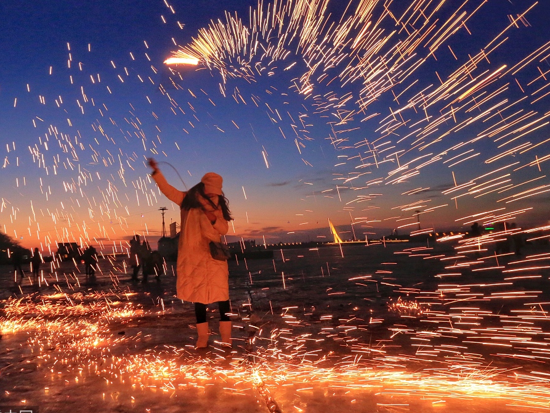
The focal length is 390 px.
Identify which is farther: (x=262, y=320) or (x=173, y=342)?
(x=262, y=320)

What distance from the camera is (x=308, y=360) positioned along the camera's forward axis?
353 cm

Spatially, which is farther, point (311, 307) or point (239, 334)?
point (311, 307)

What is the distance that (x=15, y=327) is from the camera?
5393 millimetres

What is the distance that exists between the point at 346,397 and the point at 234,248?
173 ft

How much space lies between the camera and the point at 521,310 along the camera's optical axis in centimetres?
587

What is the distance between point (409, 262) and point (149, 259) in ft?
40.4

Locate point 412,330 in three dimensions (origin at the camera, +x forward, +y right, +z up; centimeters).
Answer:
(472, 161, -145)

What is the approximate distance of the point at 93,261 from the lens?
16462 millimetres

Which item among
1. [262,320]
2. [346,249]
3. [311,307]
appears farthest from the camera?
[346,249]

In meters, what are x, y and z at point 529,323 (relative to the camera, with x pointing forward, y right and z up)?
(5.10, 3.21, -1.47)

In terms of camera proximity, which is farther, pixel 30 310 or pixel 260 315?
pixel 30 310

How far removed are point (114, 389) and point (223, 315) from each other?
1297 mm

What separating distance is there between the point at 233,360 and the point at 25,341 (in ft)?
8.80

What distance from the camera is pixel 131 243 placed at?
13.4 meters

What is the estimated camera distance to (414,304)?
258 inches

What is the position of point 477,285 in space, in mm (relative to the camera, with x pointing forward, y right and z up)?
(9252, 4641, -1809)

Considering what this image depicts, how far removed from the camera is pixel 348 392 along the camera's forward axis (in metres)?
2.75

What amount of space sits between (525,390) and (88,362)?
3.52 meters

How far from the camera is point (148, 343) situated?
4217mm

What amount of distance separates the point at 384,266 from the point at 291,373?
13.9 metres

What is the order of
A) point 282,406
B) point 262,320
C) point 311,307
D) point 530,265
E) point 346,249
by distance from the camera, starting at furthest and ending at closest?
point 346,249 > point 530,265 > point 311,307 > point 262,320 > point 282,406

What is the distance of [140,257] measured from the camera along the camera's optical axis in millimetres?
13626
